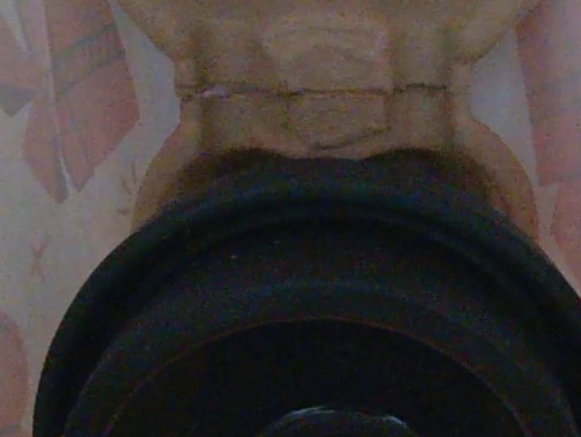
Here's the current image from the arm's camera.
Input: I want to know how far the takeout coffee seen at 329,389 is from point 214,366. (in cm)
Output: Around 1.4 centimeters.
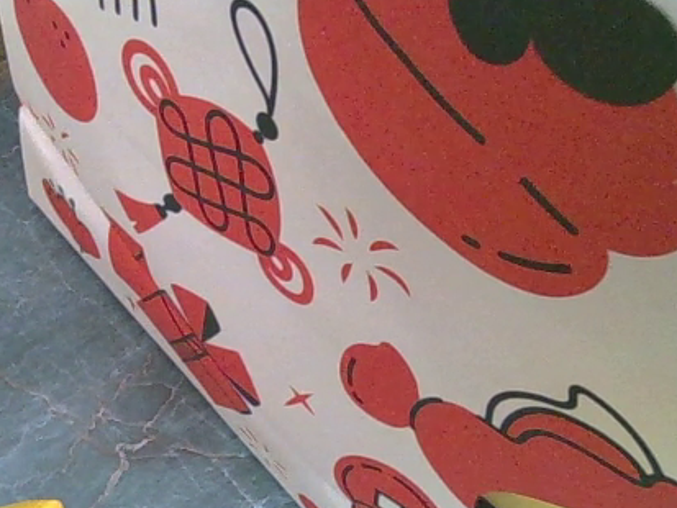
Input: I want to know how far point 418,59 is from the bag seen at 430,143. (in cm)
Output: Around 1.2 centimeters.
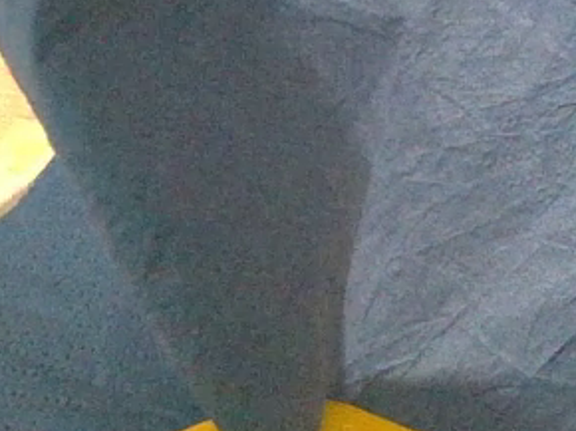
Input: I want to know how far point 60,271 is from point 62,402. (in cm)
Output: Around 1.8 centimeters.
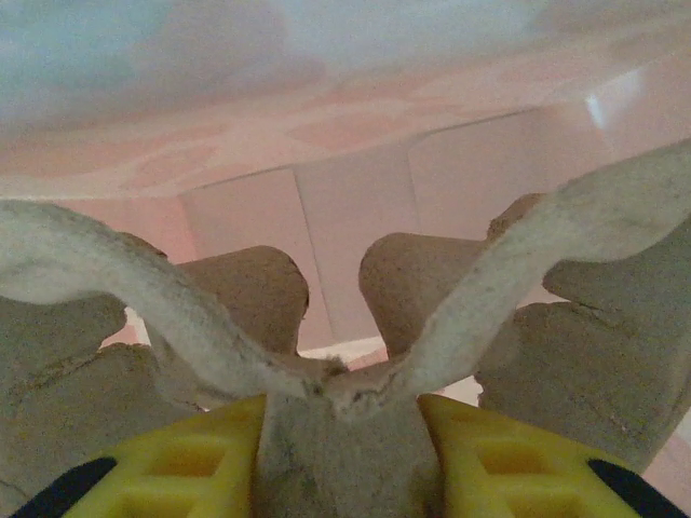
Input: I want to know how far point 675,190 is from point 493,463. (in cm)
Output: Around 5.3 centimeters.
